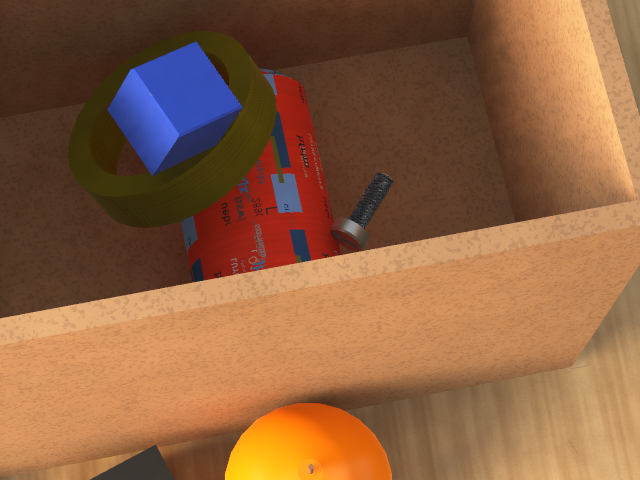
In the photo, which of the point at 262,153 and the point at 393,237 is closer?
the point at 262,153

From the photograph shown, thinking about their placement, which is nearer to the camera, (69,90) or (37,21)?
(37,21)

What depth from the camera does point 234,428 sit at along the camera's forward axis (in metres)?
0.829

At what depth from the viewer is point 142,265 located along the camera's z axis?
2.828 feet

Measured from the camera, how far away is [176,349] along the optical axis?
0.676m

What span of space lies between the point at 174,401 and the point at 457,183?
0.214m

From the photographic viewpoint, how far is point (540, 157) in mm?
794

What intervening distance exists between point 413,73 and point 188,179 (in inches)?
7.82

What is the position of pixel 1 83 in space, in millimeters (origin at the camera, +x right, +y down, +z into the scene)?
(-161, -79, 849)

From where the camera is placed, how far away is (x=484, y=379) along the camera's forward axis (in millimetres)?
841

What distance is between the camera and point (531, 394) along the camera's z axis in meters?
0.849

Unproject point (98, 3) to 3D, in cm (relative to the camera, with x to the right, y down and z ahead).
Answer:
(-10.4, -11.1, 79.0)

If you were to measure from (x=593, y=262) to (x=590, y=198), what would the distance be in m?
0.045

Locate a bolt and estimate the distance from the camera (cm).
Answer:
(362,214), 80.8 cm

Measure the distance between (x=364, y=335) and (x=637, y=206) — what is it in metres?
0.134

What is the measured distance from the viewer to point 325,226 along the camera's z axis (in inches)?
31.89

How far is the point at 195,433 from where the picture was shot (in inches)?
32.37
